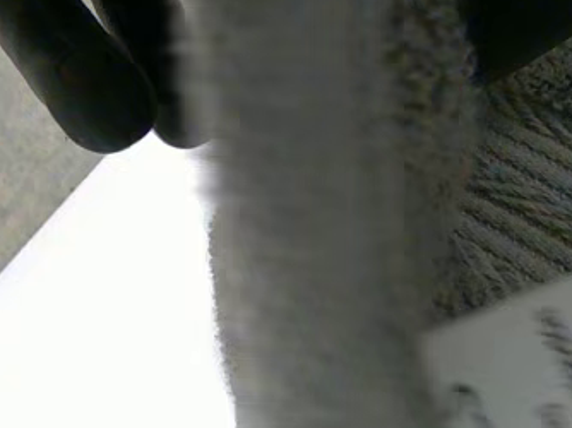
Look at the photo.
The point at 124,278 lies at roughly 361 mm from the camera.
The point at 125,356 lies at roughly 305 mm from the camera.
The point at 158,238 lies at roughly 365 mm from the camera.
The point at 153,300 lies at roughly 323 mm from the camera.
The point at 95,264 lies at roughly 404 mm from the camera.
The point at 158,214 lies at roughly 387 mm from the camera.
